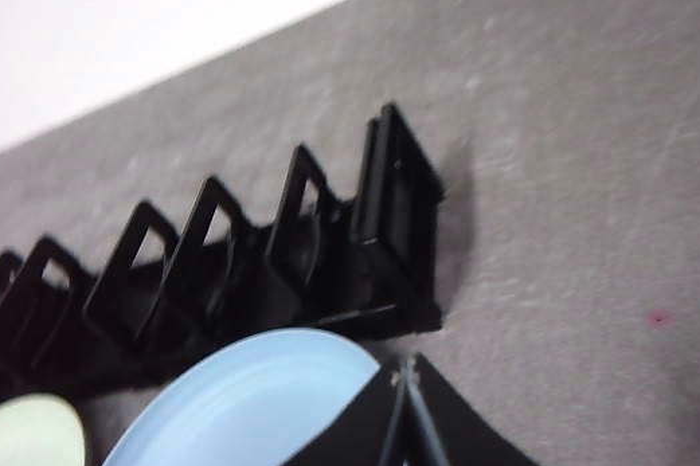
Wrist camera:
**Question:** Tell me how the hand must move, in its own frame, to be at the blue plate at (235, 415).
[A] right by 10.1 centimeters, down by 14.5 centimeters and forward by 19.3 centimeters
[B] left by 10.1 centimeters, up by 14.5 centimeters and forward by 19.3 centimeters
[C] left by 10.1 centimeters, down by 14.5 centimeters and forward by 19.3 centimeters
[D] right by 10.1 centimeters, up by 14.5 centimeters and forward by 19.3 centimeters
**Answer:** C

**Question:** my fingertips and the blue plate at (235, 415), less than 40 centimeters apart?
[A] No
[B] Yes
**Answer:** B

